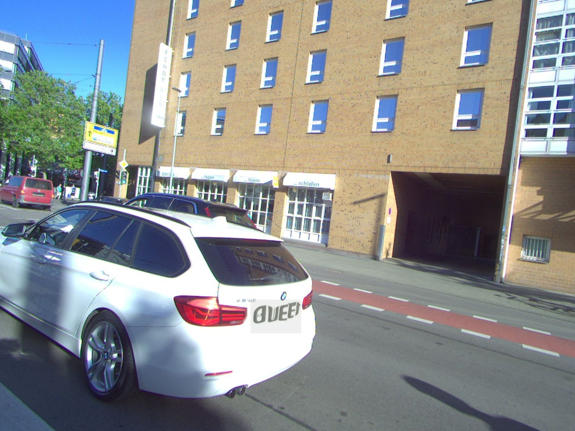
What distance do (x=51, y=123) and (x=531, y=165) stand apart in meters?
70.1

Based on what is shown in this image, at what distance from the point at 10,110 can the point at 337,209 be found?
64224mm

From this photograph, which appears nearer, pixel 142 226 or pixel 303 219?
pixel 142 226

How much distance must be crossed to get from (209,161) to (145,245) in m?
22.3

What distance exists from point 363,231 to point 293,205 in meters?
4.77

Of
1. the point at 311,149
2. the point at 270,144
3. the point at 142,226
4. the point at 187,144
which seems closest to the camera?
the point at 142,226

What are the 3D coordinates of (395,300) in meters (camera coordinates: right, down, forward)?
(2.68, 2.02, 8.56)

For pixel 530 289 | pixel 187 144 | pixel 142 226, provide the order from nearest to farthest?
1. pixel 142 226
2. pixel 530 289
3. pixel 187 144

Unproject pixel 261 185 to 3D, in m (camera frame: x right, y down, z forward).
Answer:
(-1.57, -1.77, 21.97)

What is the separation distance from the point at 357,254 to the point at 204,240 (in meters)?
15.8

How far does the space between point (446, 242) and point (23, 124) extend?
207 feet

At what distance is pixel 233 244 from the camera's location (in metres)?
2.70

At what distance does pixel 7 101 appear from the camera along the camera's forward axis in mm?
63669

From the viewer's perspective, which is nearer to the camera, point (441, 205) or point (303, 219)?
point (303, 219)

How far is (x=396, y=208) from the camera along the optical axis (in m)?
18.3

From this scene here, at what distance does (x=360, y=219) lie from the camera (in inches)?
706

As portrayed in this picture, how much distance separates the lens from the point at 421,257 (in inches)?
822

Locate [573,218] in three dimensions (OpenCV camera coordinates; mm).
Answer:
(11358, 121, 13483)

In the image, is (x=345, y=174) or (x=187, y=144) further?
(x=187, y=144)

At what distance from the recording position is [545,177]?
14110mm

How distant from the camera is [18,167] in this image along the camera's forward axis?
8362 centimetres

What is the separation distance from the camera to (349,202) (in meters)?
18.3

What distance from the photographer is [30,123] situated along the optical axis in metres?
61.5
